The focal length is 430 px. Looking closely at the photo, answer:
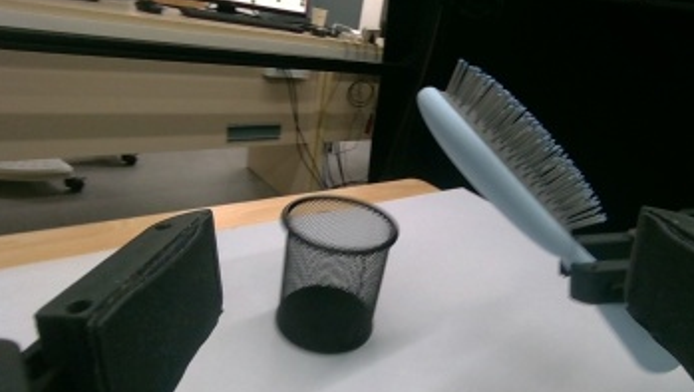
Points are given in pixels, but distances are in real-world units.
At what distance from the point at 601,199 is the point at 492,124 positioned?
1205 mm

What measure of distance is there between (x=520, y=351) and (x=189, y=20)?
1370 mm

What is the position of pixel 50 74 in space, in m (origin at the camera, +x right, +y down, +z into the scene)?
(-0.795, -0.327, 1.214)

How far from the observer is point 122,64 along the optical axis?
1.297 meters

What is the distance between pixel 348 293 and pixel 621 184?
1137 millimetres

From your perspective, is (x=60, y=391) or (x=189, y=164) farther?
(x=189, y=164)

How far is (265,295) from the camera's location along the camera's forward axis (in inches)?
15.42

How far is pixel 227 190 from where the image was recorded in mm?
2028

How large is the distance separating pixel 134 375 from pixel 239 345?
285mm

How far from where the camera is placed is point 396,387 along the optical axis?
0.314 m

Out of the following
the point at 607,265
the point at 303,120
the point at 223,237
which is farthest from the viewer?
the point at 303,120

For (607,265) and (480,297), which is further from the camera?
(480,297)

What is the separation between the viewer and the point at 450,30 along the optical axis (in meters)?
1.499

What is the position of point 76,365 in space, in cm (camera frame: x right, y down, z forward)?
(-3.6, 2.2, 5.9)

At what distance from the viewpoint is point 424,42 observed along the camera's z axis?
4.855ft

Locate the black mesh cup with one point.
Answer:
(339,269)

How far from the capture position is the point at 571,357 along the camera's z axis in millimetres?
368

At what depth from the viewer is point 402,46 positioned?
4.921 feet
